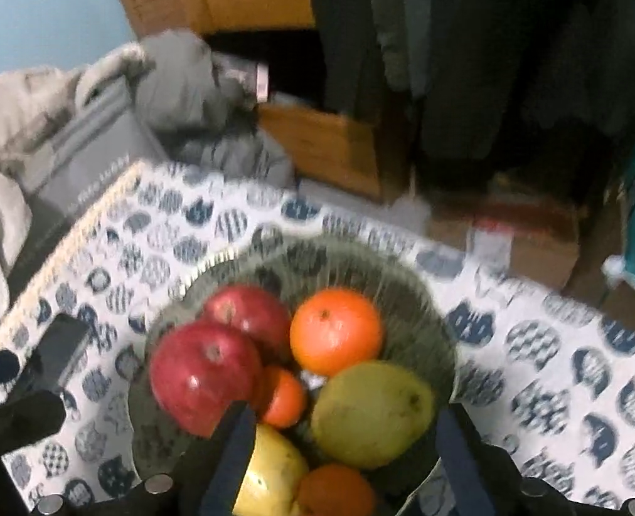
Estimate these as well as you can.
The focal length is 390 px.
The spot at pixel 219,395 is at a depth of 19.8 cm.
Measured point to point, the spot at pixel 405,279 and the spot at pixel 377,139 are 50.0 cm apart.
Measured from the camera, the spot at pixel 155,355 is 22.2 cm away.
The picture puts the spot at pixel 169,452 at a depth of 27.3 cm.
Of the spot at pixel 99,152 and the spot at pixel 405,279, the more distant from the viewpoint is the spot at pixel 99,152.
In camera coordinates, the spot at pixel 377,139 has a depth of 73.8 cm.
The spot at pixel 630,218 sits 35.3 cm from the camera.
